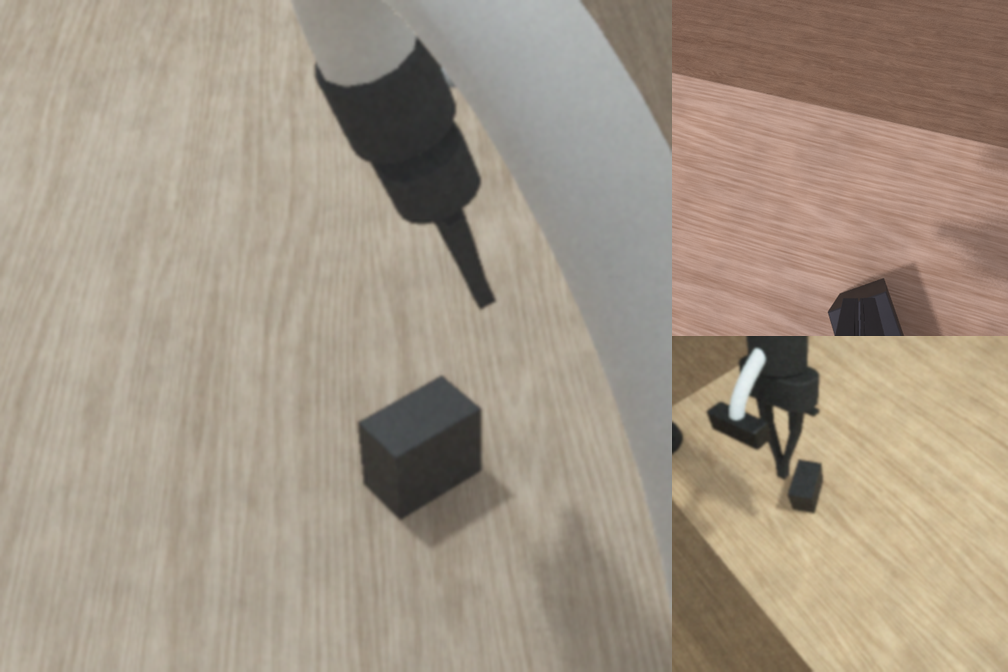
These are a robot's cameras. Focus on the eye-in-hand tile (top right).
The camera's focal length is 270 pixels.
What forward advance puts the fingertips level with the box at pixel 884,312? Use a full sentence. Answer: In the pointing direction, the distance still to close between the jaws and the box at pixel 884,312 is 0.070 m.
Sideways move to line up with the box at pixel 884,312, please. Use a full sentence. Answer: Lining my fingers up with the box at pixel 884,312 takes a sideways move of 0.018 m right.
